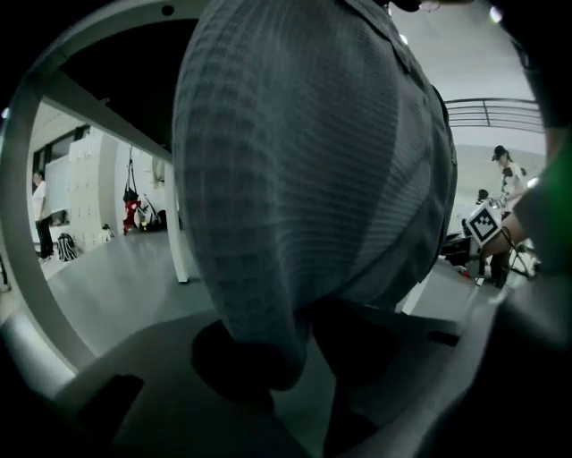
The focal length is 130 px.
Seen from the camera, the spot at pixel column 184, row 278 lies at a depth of 0.658 m.
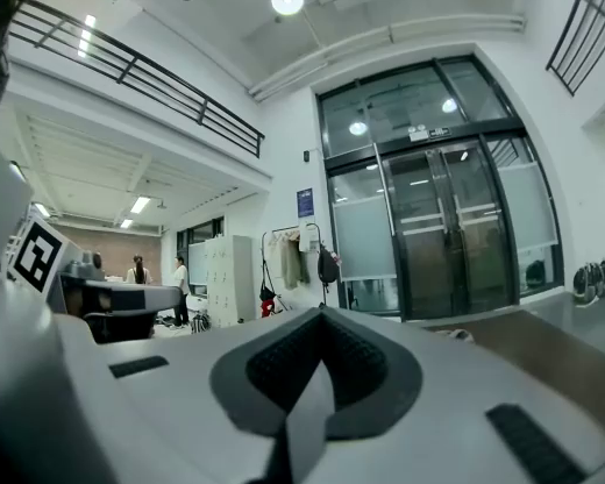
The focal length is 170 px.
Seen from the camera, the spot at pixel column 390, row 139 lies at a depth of 2.338 m.
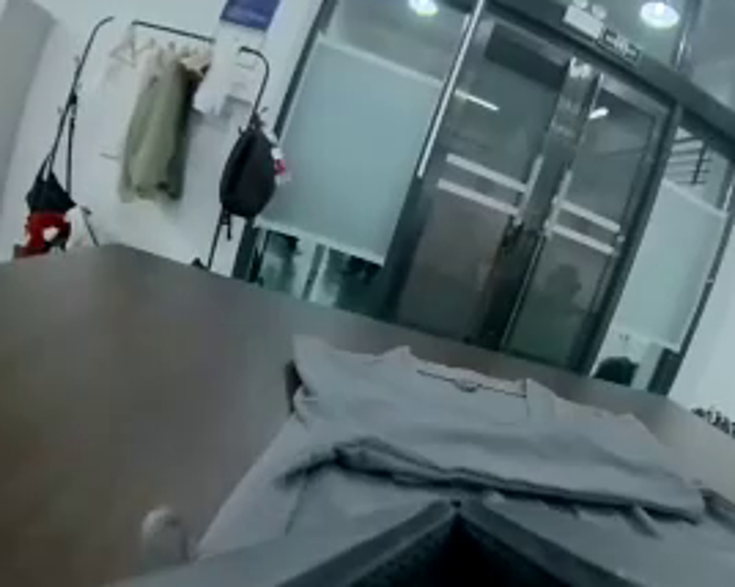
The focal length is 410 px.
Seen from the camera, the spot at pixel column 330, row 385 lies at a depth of 0.395 m.
